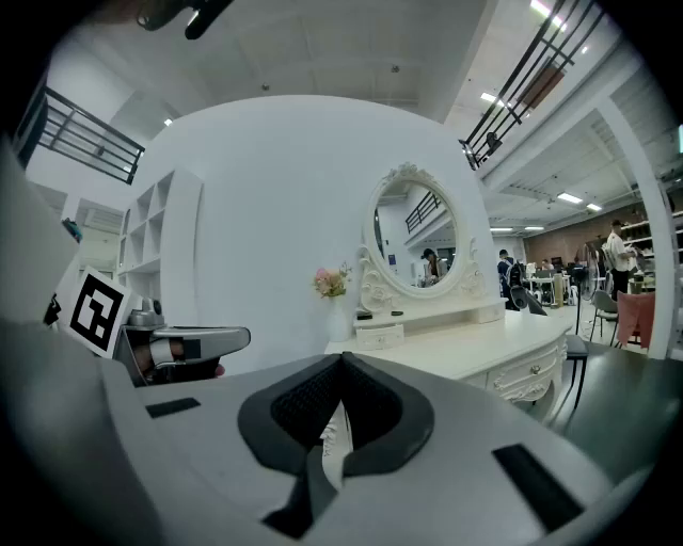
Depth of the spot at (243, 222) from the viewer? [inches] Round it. about 33 in
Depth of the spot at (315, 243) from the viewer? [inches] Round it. about 32 in
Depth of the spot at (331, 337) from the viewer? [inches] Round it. about 27 in
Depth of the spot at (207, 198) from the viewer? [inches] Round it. about 35 in
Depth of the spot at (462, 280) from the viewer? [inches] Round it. about 27 in
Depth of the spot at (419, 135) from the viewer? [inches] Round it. about 32 in
